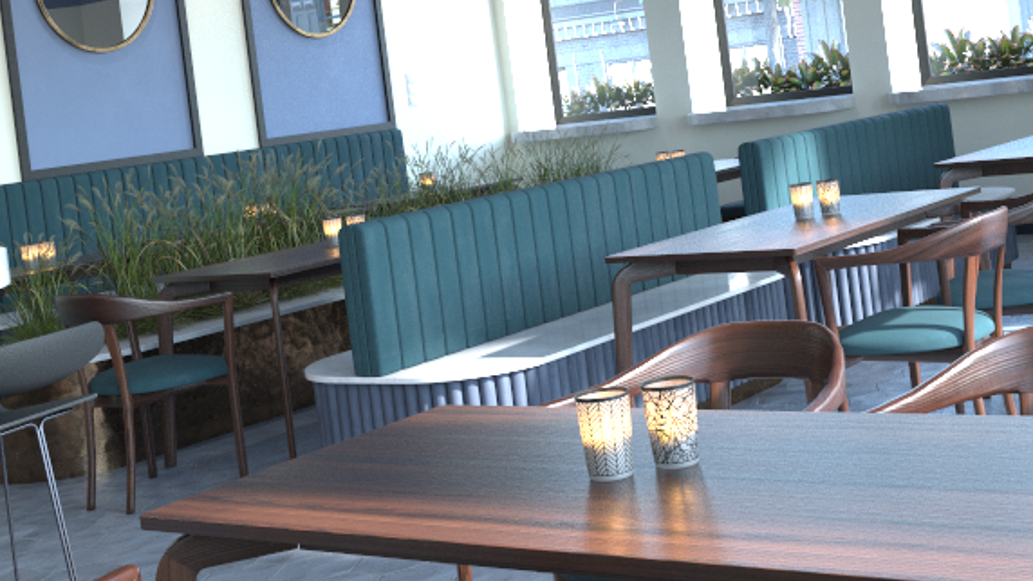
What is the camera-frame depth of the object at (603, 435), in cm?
228.4
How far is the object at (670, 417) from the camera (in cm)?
230.7
